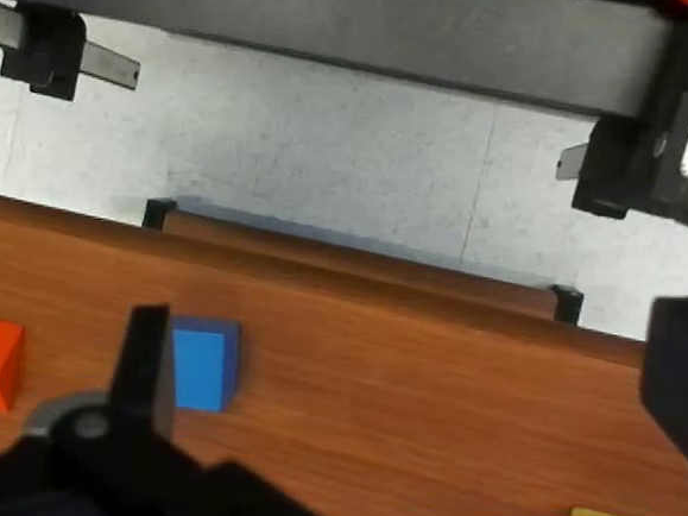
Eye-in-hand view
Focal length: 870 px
Query: In this picture, how far from the camera is point (586, 50) (cm)? No need to be exact.
Result: 30 centimeters
Query: Which of these two is further from the camera: point (170, 52), point (181, 287)?
Result: Point (170, 52)
Query: Point (584, 225) farther than point (204, 425) by (cm)? No need to be exact.
Result: 73 centimeters
Query: Work out how far point (658, 283) is from the camera's viewpoint. Use cm. No need to be exact.
Result: 109 centimeters
